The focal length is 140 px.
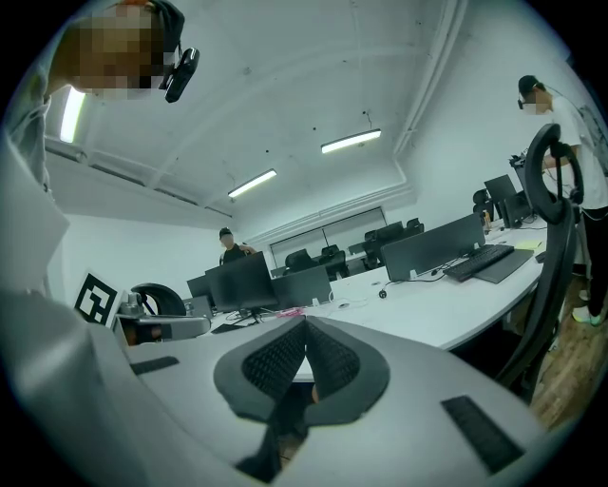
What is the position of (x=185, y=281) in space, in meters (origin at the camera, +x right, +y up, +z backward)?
(-2.391, -0.736, -2.311)

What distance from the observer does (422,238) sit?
0.740m

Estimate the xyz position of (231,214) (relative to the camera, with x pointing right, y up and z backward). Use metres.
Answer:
(-2.476, 0.976, -4.382)

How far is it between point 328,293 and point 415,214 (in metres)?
3.844

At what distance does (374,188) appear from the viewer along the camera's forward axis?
10.873 ft

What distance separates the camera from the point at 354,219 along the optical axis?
13.000 feet

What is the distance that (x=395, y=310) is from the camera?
523 millimetres

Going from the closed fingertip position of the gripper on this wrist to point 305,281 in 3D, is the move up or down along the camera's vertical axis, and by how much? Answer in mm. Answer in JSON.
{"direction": "down", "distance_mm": 195}

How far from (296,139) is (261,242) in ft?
9.185

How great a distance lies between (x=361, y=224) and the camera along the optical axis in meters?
3.912

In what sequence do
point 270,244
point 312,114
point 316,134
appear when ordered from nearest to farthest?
1. point 312,114
2. point 316,134
3. point 270,244

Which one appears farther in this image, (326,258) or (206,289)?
(326,258)

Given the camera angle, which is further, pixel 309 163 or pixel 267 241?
pixel 267 241

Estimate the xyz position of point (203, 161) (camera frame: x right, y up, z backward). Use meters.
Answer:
(-2.068, 1.671, -2.298)

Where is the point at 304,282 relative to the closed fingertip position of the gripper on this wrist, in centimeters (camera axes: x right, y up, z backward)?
(-0.5, -20.8, -83.4)

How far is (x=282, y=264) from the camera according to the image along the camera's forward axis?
4.457 meters

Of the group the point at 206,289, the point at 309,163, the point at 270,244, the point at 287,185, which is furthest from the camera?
the point at 270,244

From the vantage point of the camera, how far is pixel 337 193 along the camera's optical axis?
355.0cm

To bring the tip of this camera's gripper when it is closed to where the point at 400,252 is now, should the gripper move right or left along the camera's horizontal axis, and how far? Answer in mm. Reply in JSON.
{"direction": "right", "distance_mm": 579}

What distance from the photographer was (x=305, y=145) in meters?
2.779

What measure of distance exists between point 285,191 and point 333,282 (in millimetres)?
3218

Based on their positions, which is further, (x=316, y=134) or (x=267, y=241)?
(x=267, y=241)

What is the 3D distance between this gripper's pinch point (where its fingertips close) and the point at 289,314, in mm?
835

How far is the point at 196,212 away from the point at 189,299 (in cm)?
281.0

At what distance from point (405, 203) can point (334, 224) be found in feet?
6.759

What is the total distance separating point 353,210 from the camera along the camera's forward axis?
3563 millimetres

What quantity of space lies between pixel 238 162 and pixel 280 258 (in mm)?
2924
